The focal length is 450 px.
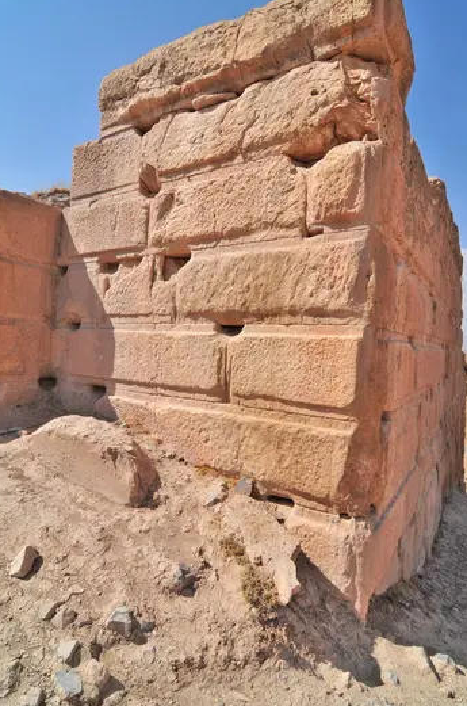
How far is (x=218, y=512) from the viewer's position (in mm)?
2458

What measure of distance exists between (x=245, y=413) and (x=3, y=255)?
93.2 inches

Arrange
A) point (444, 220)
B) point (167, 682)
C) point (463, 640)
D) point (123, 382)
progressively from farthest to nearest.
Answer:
point (444, 220)
point (123, 382)
point (463, 640)
point (167, 682)

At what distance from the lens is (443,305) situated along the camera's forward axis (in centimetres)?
506

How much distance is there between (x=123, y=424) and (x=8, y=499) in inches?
40.0

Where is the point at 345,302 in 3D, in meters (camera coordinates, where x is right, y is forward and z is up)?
(0.57, 2.29, 0.26)

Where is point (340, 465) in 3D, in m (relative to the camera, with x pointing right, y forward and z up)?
(0.54, 2.29, -0.57)

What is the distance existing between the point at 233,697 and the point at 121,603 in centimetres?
55

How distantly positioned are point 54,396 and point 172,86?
8.56 feet

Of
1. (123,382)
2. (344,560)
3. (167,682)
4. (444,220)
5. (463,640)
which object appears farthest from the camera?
(444,220)

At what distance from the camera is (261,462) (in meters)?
2.58

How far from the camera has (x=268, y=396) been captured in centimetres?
257

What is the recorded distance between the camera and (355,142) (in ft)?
7.73

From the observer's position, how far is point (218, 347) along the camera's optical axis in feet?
9.22

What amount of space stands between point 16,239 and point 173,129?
1556mm

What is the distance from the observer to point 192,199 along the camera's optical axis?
300cm

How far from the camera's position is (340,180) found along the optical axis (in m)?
2.34

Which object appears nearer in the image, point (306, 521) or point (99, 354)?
point (306, 521)

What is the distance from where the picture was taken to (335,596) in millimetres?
2222

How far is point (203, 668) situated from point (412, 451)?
2214mm

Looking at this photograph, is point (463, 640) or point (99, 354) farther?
point (99, 354)

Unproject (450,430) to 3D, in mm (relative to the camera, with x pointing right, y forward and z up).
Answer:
(2902, 6016, -1033)

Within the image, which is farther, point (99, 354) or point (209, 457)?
point (99, 354)
